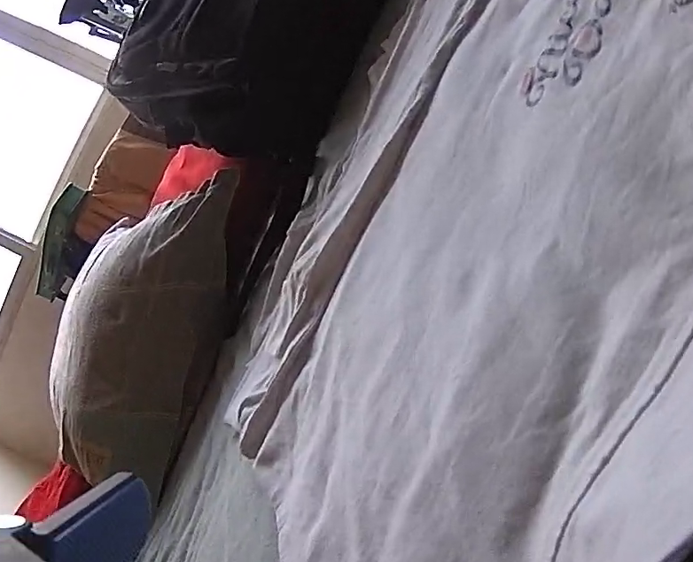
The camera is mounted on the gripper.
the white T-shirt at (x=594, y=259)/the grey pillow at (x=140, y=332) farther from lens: grey pillow
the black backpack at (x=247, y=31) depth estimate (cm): 66.2
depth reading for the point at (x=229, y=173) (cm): 77.7
